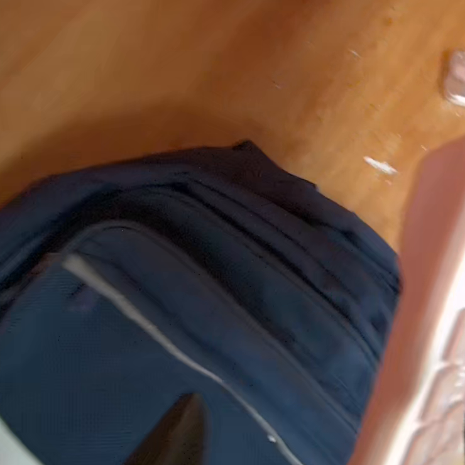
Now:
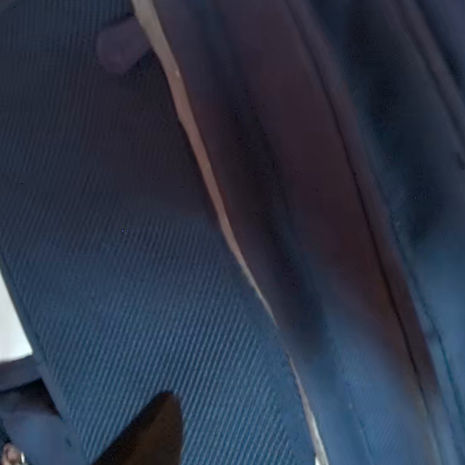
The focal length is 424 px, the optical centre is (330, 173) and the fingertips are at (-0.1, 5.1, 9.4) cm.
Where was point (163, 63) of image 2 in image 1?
[114, 294]
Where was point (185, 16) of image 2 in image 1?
[115, 270]
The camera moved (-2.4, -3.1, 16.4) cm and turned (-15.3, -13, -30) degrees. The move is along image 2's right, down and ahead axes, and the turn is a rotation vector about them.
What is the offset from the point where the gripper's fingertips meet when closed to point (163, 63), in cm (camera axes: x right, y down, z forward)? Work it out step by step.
Same point in image 1: (114, 294)
Lens distortion: small, but non-square pixels can throw off triangulation
Depth by eye ≈ 13.0 cm
Right of the camera ≈ -5.1 cm
Down from the camera ≈ -3.2 cm
Offset = (right, down, depth) − fingertips = (-5.1, -3.2, 13.0) − (-0.1, 5.1, 9.4) = (-5.0, -8.3, 3.6) cm
Would closing now pinch that exact spot? no
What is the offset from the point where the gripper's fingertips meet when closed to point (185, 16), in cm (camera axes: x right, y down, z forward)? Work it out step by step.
Same point in image 1: (115, 270)
Lens distortion: small, but non-square pixels can throw off triangulation
Depth by eye ≈ 12.8 cm
Right of the camera ≈ -4.4 cm
Down from the camera ≈ -4.4 cm
Offset = (right, down, depth) − fingertips = (-4.4, -4.4, 12.8) − (-0.1, 5.1, 9.4) = (-4.3, -9.5, 3.4) cm
Would closing now pinch that exact spot? no
